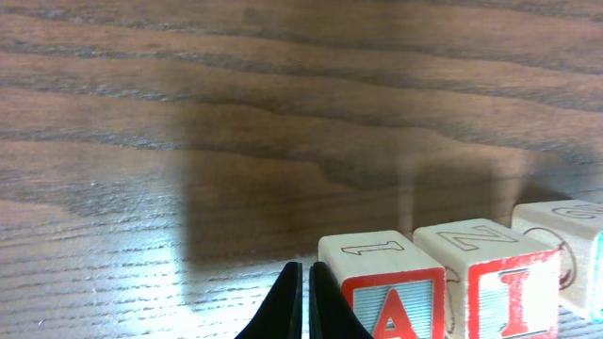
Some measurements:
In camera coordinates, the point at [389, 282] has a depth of 8.3 centimetres.
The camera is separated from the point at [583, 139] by 11.7 centimetres.
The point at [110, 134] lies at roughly 9.1 centimetres from the camera.
